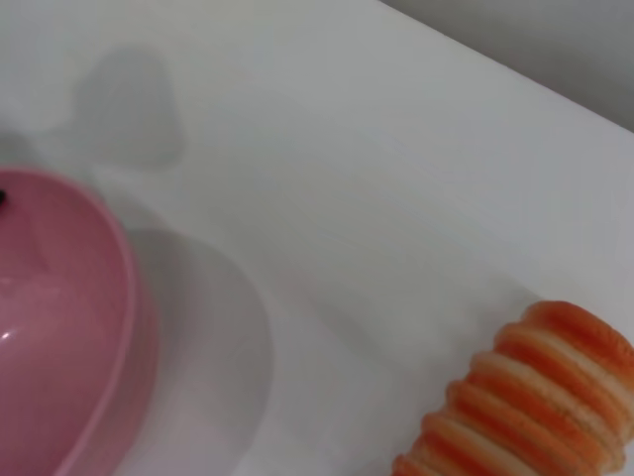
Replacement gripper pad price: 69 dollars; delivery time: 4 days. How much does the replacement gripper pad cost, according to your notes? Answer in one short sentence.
The replacement gripper pad costs 69 dollars.
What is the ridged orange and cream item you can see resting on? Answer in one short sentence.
It is resting on a white surface.
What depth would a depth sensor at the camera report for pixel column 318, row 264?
around 27.0 cm
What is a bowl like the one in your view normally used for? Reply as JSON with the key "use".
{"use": "holding food"}
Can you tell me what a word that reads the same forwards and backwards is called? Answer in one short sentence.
It is called a palindrome.
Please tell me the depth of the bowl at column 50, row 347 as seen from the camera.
around 26.1 cm
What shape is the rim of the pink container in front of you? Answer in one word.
Round
